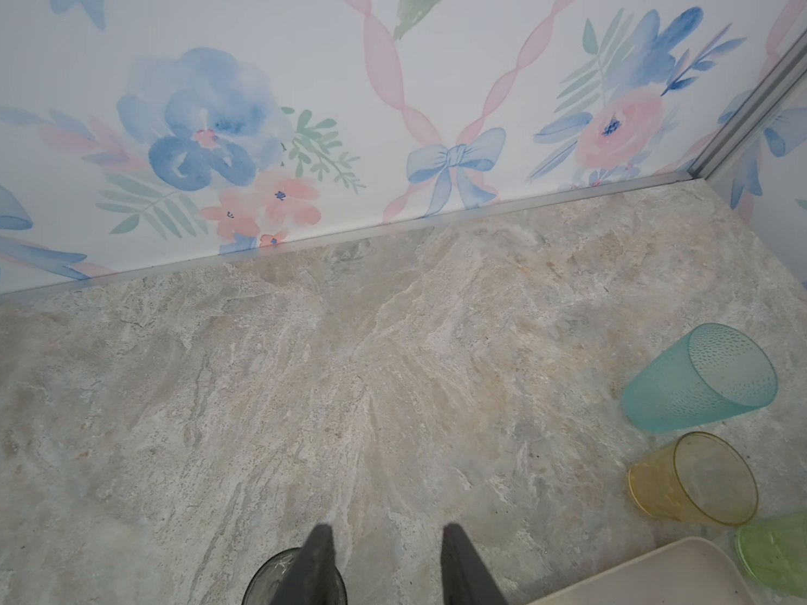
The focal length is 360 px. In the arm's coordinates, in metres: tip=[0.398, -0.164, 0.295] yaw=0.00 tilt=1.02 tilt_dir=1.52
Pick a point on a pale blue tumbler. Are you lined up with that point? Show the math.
Pale blue tumbler: at (708, 369)
Where the gripper would land if it went straight down: (369, 559)
Offset right in the image ≈ 0.300 m
Offset up in the image ≈ 0.138 m
Image right, in the arm's axes = (cos(yaw), sin(yaw)) = (cos(0.00), sin(0.00)) = (1.000, 0.000)
Image up, in the arm's axes = (-sin(yaw), cos(yaw)) = (0.000, 1.000)
Move = offset right × image right + offset up × image up = 0.300 × (1.000, 0.000) + 0.138 × (0.000, 1.000) = (0.300, 0.138) m
New position = tip + move = (0.398, -0.164) + (0.300, 0.138) = (0.698, -0.026) m
Distance to move = √(0.300² + 0.138²) = 0.330 m
Lined up (within 0.02 m)? 0.330 ≥ 0.02, so no
